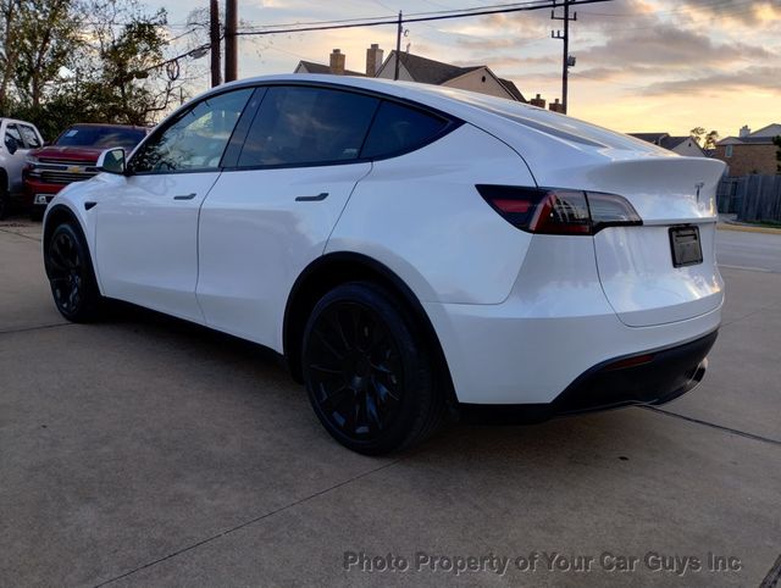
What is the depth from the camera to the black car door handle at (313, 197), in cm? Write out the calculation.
Edge pixels: (295, 200), (328, 195)
Actual size across the view ≈ 14.0 cm
Size in the image = sqrt((328 - 295)^2 + (200 - 195)^2) = 33 px
Focal length ≈ 630 px
Distance from the camera = focal length * actual size / size in the image = 630 * 14.0 / 33 = 267.3 cm
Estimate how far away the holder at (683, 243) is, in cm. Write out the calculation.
Edge pixels: (683, 225), (689, 266)
Actual size across the view ≈ 16.3 cm
Size in the image = sqrt((689 - 683)^2 + (266 - 225)^2) = 41 px
Distance from the camera = focal length * actual size / size in the image = 630 * 16.3 / 41 = 250.5 cm
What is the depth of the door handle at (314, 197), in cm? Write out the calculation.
Edge pixels: (294, 200), (328, 195)
Actual size across the view ≈ 14.2 cm
Size in the image = sqrt((328 - 294)^2 + (200 - 195)^2) = 34 px
Distance from the camera = focal length * actual size / size in the image = 630 * 14.2 / 34 = 263.1 cm
